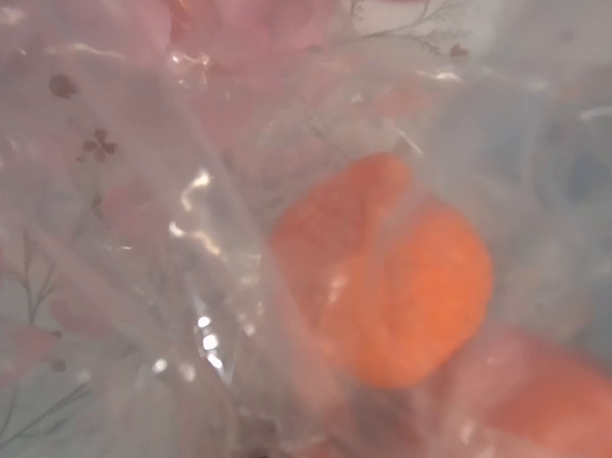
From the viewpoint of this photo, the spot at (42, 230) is 133mm away.
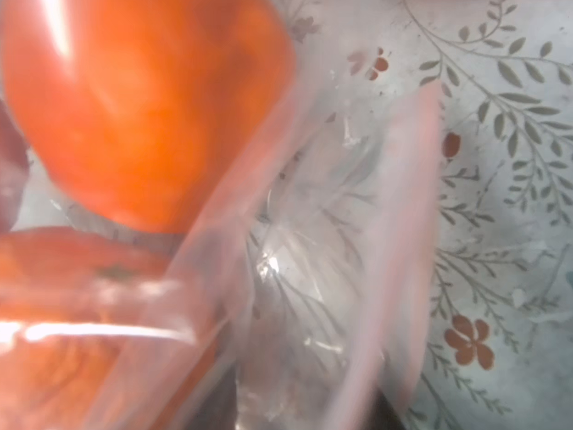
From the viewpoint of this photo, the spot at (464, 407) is 89mm away.
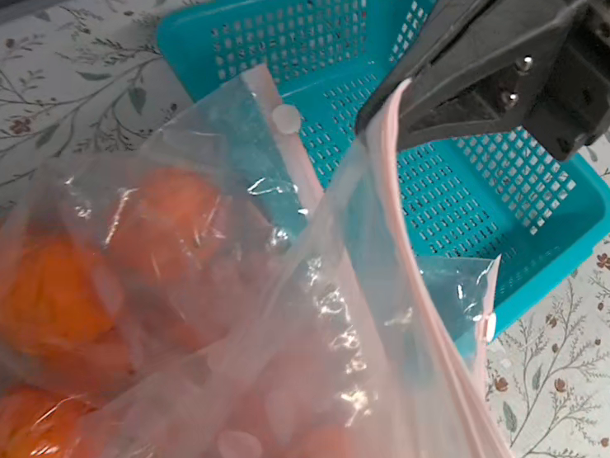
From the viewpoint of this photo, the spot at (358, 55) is 614mm away.
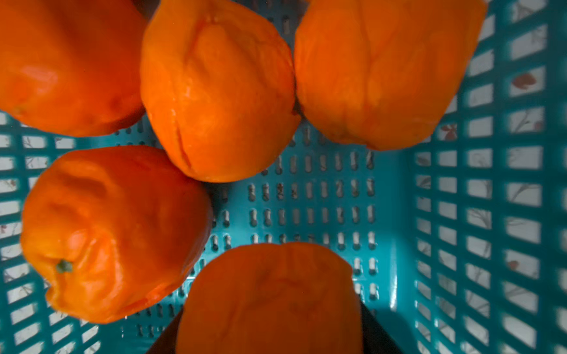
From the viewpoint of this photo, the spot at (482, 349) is 87mm away.
